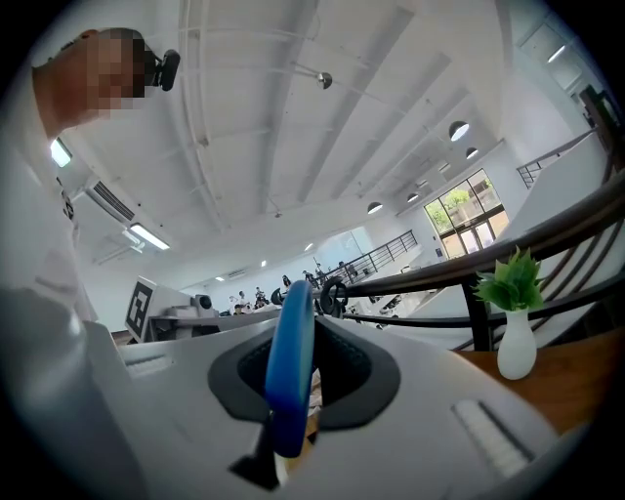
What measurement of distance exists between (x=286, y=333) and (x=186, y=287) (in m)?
5.423

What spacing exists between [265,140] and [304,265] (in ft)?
15.475

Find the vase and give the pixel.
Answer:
[517, 344]

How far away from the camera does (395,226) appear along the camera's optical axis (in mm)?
6853

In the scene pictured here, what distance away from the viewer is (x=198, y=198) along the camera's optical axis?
2.784 metres

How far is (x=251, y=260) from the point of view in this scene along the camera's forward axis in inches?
179.03

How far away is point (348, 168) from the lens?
452.2 cm

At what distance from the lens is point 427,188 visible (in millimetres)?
5066

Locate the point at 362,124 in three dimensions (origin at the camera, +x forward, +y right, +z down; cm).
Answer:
(288.5, 130.7, -297.2)

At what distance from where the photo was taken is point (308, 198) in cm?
522.0

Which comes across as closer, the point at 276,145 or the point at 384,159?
the point at 276,145

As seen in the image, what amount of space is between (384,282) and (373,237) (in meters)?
6.223

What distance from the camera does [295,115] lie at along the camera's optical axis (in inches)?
87.93

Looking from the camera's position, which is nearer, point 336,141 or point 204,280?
point 336,141

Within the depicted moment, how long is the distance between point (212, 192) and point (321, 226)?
3792 millimetres

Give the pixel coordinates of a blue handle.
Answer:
(290,371)

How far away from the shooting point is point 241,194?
3590 millimetres

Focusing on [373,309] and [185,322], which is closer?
[185,322]

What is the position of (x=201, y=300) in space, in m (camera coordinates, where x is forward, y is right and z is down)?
(0.158, -0.136, 0.068)
